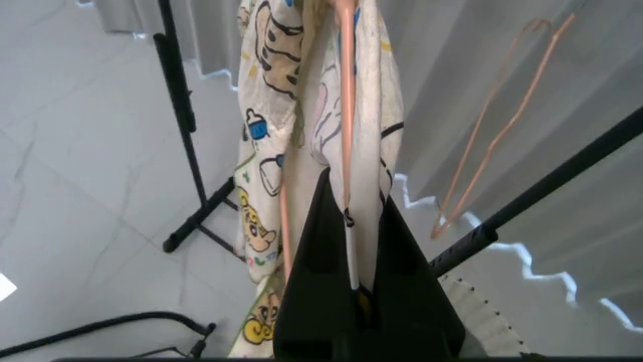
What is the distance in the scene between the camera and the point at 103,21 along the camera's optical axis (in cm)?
163.7

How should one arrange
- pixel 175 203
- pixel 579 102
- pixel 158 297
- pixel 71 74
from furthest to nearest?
pixel 71 74 → pixel 175 203 → pixel 158 297 → pixel 579 102

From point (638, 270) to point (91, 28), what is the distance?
2551mm

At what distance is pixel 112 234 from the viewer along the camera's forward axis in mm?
1126

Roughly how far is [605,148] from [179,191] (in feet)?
4.115

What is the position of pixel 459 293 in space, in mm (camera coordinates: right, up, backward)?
(360, -291, -820)

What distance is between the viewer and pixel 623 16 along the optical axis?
686 millimetres

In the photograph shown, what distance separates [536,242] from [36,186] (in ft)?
6.263

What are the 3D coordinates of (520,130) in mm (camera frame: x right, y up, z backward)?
(614, 148, -975)

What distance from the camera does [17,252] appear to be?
104.3 centimetres

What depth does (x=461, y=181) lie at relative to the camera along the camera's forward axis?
48.90 inches

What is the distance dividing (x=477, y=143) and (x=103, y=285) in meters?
1.322

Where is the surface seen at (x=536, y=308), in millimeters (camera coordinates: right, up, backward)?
(865, -514, -1269)

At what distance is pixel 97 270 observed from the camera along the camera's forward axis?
1.058 m

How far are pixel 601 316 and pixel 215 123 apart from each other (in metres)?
1.808

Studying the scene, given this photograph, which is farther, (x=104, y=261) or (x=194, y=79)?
(x=194, y=79)

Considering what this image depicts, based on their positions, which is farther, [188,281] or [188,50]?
[188,50]

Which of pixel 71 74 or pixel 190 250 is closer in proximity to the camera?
pixel 190 250

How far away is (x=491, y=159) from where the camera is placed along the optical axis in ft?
3.616

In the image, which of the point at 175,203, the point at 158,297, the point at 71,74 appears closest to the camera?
the point at 158,297

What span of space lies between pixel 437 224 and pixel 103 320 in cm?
124.5

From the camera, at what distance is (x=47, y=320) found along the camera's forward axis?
96.3 cm

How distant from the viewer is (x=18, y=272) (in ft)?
3.334
